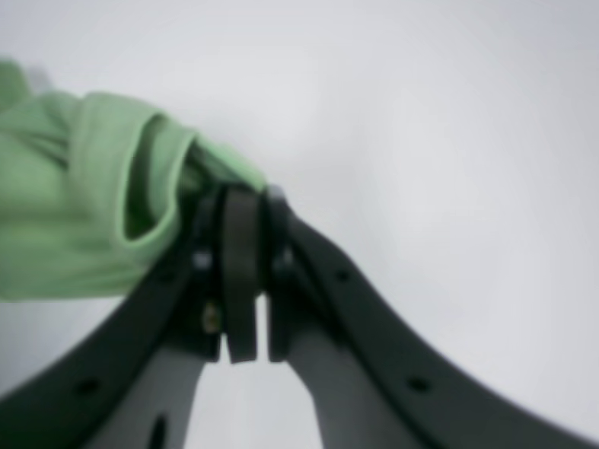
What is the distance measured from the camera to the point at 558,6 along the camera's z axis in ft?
1.044

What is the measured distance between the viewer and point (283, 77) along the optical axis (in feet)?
0.848

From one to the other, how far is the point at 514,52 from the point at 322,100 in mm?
141

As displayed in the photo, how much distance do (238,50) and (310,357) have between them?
222 mm

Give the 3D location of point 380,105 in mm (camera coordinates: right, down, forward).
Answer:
(48, -73, 265)

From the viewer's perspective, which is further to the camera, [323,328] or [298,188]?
[298,188]

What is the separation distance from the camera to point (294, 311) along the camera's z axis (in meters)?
0.093

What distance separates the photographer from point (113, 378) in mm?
56

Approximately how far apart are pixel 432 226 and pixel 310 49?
0.436 feet

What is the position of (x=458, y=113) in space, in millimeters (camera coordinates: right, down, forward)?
(98, -69, 274)

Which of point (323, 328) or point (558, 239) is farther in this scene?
point (558, 239)

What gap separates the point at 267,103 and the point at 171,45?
2.74 inches

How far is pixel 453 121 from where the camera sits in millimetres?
271

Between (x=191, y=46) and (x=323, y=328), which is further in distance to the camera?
(x=191, y=46)

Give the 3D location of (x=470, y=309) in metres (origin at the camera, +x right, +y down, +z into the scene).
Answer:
(0.092, 0.047, 0.237)

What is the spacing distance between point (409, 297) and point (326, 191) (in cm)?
7.4

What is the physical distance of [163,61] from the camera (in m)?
0.247

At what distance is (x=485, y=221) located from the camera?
255mm

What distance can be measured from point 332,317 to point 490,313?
19.4cm

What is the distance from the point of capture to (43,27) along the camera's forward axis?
9.40 inches

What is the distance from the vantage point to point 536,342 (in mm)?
238
